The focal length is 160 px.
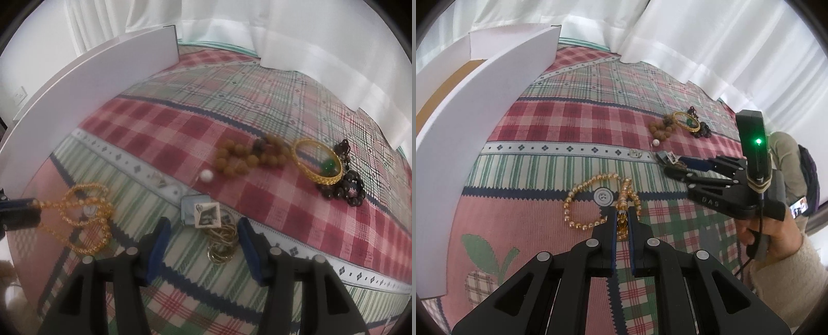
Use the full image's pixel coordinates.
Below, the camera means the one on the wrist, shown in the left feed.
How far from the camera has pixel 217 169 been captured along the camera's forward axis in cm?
14.4

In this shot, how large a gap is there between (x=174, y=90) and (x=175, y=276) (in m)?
0.244

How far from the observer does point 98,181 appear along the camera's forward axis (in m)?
0.147

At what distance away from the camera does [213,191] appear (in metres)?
0.136

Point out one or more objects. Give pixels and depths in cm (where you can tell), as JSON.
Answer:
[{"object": "brown wooden-bead bracelet", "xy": [242, 157]}, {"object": "single white pearl", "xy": [206, 175], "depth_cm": 13.7}, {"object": "green stone", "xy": [329, 167], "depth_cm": 13.5}, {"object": "dark bead bracelet", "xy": [347, 185]}]

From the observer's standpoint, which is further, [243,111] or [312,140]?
[243,111]

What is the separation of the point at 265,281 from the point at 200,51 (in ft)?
1.512

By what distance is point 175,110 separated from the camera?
19.2cm

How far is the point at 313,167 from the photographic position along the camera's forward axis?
0.141 metres

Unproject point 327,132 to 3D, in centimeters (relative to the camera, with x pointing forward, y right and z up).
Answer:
(16.5, 17.6, 6.5)

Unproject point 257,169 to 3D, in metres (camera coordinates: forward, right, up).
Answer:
(0.143, 0.051, 0.008)

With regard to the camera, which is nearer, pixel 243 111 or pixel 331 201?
pixel 331 201

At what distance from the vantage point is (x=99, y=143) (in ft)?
0.576

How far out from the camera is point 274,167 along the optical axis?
14.3 centimetres

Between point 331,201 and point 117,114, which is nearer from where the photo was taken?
point 331,201

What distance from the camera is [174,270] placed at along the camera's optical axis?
10.6 centimetres

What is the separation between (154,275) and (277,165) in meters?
0.139

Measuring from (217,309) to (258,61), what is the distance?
0.425 meters
